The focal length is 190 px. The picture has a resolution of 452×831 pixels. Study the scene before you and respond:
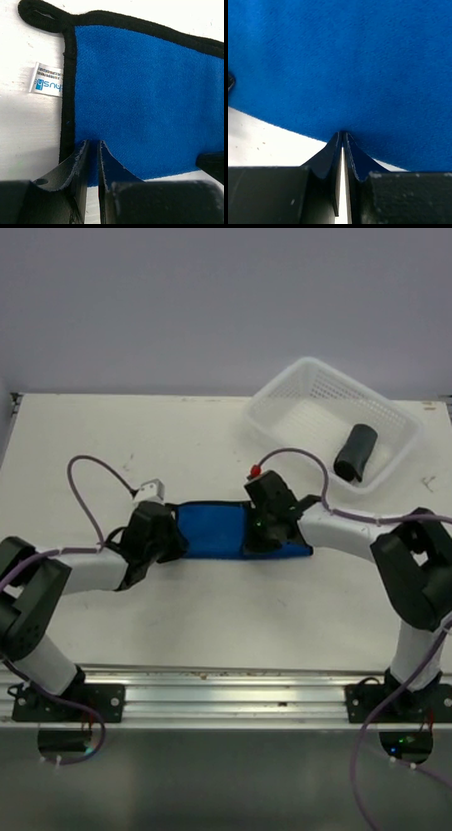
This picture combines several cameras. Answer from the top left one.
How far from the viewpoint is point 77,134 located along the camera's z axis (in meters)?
0.144

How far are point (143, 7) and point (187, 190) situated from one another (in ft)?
0.590

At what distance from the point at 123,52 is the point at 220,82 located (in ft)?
0.426

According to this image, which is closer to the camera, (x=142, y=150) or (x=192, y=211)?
(x=192, y=211)

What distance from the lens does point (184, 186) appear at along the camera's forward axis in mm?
34

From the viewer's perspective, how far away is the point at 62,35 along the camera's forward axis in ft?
0.455

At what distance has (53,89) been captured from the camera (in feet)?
0.448

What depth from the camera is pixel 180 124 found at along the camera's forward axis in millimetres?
194

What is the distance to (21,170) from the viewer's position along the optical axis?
0.128 m

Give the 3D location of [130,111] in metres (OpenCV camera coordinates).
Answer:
(0.016, 0.000, 0.165)

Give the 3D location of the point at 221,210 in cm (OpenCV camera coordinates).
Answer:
(1.8, 1.6, 3.1)

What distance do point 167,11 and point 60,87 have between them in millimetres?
135

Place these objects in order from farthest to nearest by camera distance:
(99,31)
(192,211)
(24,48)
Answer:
(99,31) > (24,48) > (192,211)

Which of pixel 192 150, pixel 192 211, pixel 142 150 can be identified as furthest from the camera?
pixel 192 150

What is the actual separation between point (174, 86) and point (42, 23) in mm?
132

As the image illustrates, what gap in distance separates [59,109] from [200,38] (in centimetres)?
17.0

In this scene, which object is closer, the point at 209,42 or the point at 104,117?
the point at 104,117

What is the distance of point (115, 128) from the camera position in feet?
0.523

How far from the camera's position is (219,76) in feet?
0.709

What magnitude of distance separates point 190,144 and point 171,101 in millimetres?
55

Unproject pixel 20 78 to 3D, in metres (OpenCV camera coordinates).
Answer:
(-0.064, -0.023, 0.125)

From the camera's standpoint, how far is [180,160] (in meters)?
0.198
